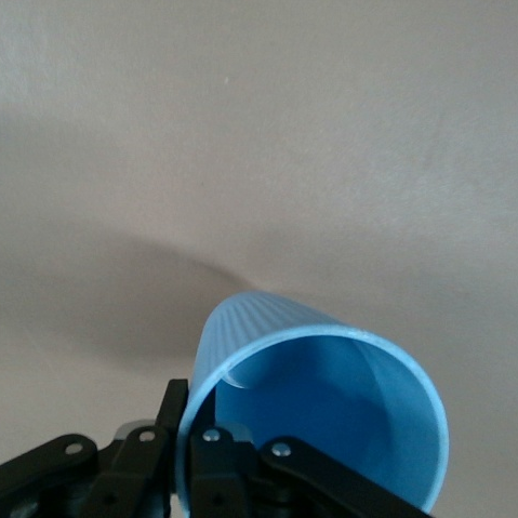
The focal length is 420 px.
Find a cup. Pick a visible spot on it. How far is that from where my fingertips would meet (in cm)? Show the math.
Where the fingertips would meet: pixel (190, 421), depth ~ 16.4 cm
Cup: pixel (291, 371), depth ~ 22.2 cm
Forward = object depth - fingertip depth = 22.2 - 16.4 = 5.8 cm
Right of the fingertips ~ 5.0 cm
Down from the fingertips ~ -0.5 cm
Straight-line distance = sqrt(forward**2 + right**2 + down**2) = sqrt(5.8**2 + 5.0**2 + (-0.5)**2) = 7.7 cm
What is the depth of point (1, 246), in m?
0.237
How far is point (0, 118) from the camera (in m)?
0.221
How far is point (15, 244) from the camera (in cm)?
23.7
